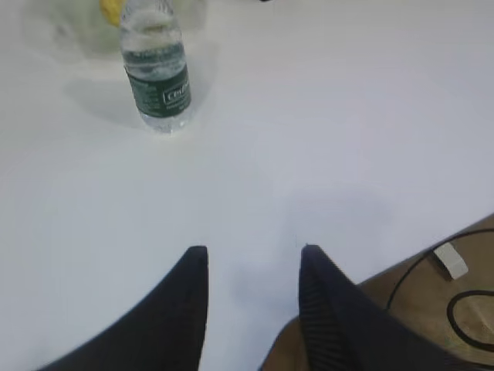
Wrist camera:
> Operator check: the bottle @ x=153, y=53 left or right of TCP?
left
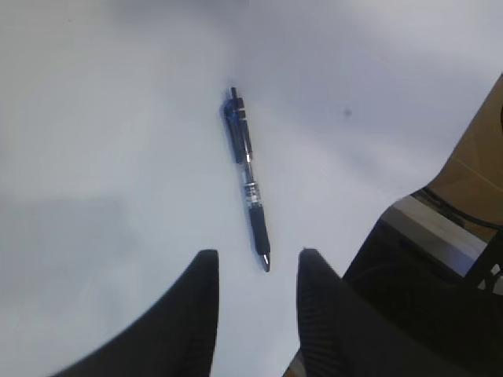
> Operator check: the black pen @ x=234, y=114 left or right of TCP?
left
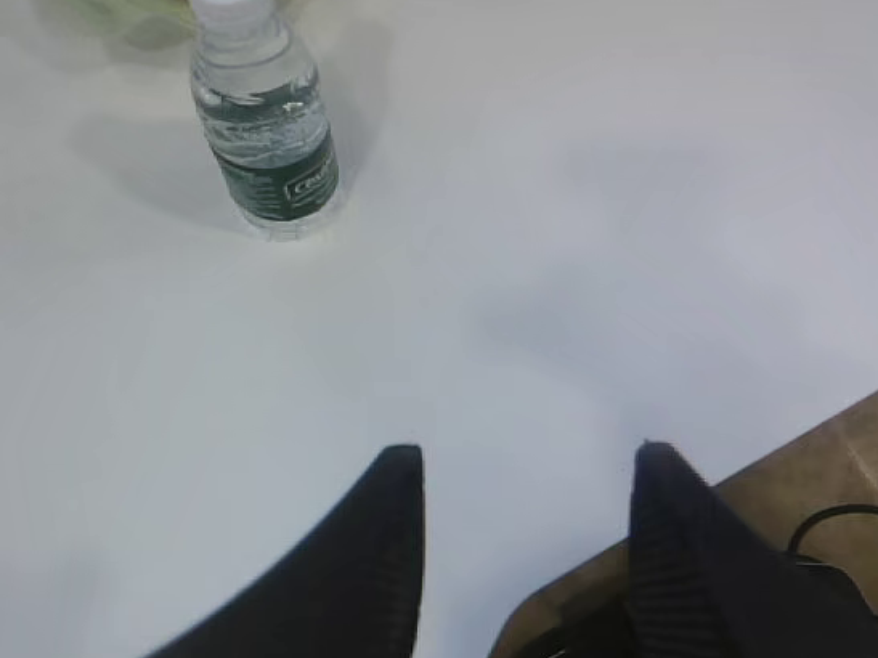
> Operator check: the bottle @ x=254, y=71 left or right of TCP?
left
